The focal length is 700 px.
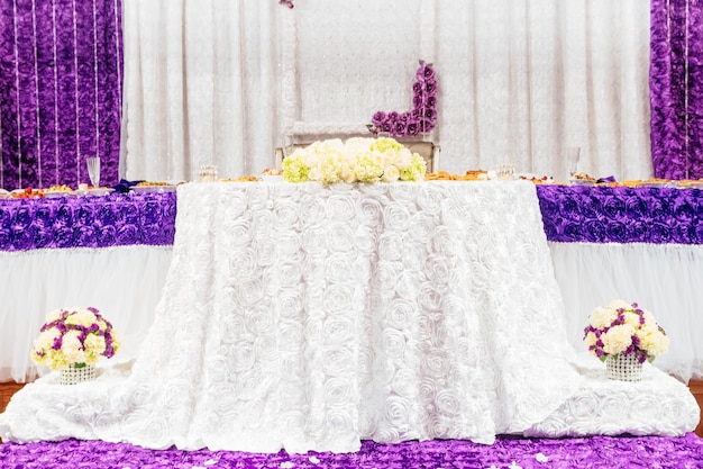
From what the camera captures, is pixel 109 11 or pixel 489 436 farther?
pixel 109 11

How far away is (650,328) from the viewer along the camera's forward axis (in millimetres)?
2334

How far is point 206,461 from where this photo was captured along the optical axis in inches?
81.1

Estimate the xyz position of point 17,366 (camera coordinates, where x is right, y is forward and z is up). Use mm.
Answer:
(-1454, 3041, -572)

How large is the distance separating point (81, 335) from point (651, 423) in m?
1.93

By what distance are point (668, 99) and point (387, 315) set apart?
14.9ft

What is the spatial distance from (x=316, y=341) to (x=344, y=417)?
0.81 feet

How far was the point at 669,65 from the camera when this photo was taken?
5730 mm

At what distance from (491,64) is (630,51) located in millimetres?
1147

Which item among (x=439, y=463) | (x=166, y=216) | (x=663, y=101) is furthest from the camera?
(x=663, y=101)

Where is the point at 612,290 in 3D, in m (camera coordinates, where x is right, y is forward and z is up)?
(1.14, 3.05, -0.25)

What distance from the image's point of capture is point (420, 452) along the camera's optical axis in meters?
2.11

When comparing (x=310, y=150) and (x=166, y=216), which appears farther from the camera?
(x=166, y=216)

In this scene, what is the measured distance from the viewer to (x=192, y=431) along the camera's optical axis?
2193mm

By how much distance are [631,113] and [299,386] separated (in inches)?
184

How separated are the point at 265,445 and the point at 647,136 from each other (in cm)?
488

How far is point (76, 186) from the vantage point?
229 inches

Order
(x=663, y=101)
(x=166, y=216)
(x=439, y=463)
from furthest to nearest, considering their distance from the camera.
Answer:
(x=663, y=101) > (x=166, y=216) > (x=439, y=463)

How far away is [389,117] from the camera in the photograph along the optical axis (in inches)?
238

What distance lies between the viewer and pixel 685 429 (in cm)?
228

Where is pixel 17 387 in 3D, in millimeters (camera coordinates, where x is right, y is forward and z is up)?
(-1455, 3043, -665)

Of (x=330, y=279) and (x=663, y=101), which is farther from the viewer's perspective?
(x=663, y=101)

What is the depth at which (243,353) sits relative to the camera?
2250mm
